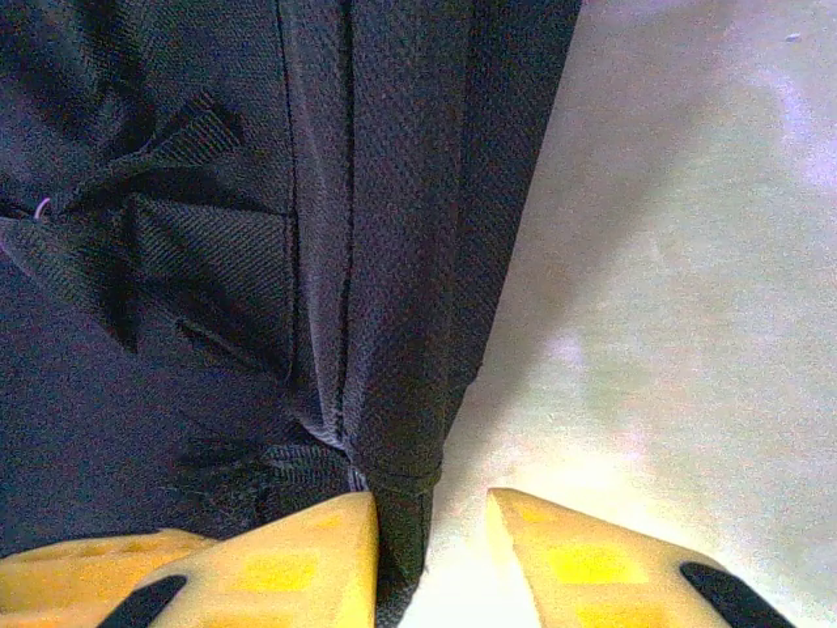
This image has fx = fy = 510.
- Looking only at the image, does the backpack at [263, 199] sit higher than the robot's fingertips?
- Yes.
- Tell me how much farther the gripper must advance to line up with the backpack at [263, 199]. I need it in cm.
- About 6.3 cm.
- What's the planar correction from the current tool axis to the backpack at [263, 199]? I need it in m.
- Left by 0.043 m, up by 0.044 m.
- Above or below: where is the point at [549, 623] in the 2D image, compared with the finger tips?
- Below.
